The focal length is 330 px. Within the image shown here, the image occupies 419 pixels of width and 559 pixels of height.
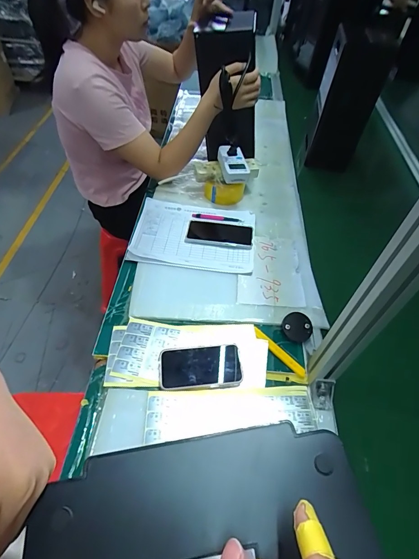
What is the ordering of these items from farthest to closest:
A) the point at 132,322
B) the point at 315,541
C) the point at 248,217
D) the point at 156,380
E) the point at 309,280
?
the point at 248,217 → the point at 309,280 → the point at 132,322 → the point at 156,380 → the point at 315,541

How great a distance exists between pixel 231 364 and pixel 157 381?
0.447 ft

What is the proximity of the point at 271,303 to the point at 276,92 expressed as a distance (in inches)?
46.12

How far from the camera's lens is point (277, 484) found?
0.671 ft

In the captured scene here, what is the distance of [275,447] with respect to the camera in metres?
0.22

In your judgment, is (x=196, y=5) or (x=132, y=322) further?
(x=196, y=5)

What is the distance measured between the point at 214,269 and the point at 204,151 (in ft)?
1.79

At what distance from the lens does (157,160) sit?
0.88 meters

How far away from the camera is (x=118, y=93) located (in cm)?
80.6

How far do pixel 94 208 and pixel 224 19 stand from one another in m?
0.69

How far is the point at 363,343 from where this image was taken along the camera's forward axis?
497 millimetres

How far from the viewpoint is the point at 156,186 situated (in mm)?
933

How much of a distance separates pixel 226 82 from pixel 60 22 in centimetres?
47.7

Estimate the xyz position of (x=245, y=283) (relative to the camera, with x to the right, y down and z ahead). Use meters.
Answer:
(0.081, 0.008, 0.744)

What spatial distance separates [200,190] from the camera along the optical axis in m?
0.95

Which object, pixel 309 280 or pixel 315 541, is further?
pixel 309 280

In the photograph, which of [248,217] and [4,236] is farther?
[4,236]

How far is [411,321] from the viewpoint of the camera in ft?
2.32

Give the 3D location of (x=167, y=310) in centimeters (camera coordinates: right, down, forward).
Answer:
(-8.7, 6.4, 68.9)

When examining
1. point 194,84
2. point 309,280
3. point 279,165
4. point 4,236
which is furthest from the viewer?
point 4,236

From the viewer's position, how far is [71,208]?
6.465 feet

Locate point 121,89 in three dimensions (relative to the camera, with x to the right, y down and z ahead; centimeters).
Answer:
(-21.9, -46.8, 81.5)

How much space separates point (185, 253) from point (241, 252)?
0.13 meters
